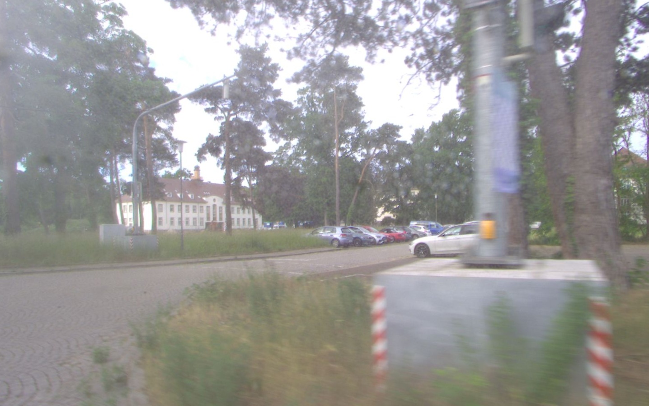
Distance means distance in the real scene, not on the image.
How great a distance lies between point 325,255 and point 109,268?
1000cm

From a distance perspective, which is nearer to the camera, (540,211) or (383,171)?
(540,211)

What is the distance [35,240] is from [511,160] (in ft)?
66.9

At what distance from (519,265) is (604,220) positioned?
4081 mm

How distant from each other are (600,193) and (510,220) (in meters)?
3.93

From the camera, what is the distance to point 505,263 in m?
3.16

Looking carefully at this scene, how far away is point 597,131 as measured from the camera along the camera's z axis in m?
6.56

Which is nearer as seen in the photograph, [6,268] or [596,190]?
[596,190]

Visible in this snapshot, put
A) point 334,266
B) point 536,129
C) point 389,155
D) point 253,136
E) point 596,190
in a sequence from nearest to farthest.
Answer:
point 536,129, point 596,190, point 334,266, point 253,136, point 389,155

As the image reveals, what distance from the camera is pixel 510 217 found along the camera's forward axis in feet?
10.9

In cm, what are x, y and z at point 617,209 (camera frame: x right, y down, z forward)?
(425, 9, 646)

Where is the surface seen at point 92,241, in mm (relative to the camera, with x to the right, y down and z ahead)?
(-10378, 1658, 19724)

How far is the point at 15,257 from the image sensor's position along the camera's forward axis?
17.8m

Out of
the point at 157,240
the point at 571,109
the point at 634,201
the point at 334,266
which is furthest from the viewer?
the point at 634,201

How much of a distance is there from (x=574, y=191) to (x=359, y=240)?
26.3 meters

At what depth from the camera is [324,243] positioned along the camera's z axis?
29.8m

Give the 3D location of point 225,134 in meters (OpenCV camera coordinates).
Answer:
(-8.22, -5.42, 36.88)

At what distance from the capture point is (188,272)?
1422cm

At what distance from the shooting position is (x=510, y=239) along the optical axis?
3.31m

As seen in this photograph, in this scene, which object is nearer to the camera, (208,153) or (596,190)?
(596,190)

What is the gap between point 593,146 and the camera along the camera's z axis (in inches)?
255

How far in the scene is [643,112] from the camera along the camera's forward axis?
23740 mm

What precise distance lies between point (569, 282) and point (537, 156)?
400cm
